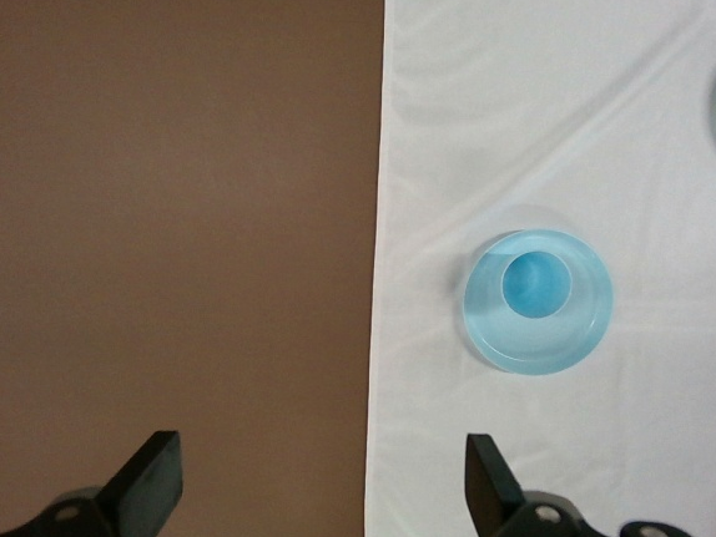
How far is the blue cup from where the picture was taken?
=> 59.7 cm
What's the z-distance of the point at (614,231) from the camera?
=> 60.7 cm
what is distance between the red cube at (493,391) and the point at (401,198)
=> The camera can't see the red cube from here.
distance from the point at (484,61) to the point at (682,502)?
=> 63.4 cm
If I drew a straight line from the point at (535,460) to the blue plate at (578,335), how long would it be?
=> 17.8 cm
